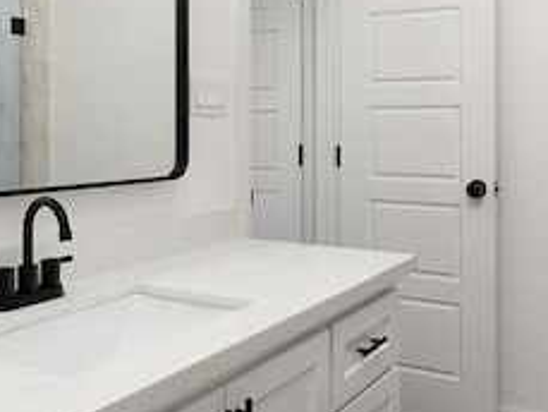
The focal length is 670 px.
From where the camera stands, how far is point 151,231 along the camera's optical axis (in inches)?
70.4

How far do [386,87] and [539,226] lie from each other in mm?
794

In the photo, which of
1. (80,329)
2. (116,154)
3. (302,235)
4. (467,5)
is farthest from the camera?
(302,235)

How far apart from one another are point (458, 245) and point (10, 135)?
1654mm

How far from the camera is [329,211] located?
2916 mm

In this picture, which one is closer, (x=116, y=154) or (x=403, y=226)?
(x=116, y=154)

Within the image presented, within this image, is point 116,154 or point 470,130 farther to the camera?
point 470,130

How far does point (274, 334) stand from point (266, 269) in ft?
1.44

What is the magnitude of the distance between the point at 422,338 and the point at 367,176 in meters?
0.67

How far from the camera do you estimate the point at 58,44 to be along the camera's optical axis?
1.56 m

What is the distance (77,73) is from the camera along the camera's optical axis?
1.61 m

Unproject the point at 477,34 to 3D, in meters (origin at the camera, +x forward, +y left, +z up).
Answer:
(2.35, -0.76, 0.64)

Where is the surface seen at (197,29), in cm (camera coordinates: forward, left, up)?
(195, 22, 53)

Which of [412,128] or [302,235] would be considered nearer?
[412,128]

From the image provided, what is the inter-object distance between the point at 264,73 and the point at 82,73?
177 centimetres

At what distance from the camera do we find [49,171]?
155 cm

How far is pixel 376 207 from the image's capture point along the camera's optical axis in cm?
267

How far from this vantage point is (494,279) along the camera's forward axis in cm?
244

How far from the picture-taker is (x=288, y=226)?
3.31m

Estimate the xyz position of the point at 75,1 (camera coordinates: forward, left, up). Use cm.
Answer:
(158, 46, 49)

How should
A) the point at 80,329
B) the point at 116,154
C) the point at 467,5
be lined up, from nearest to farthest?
the point at 80,329 < the point at 116,154 < the point at 467,5

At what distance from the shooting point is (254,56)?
3.33m

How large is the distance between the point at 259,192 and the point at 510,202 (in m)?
1.35
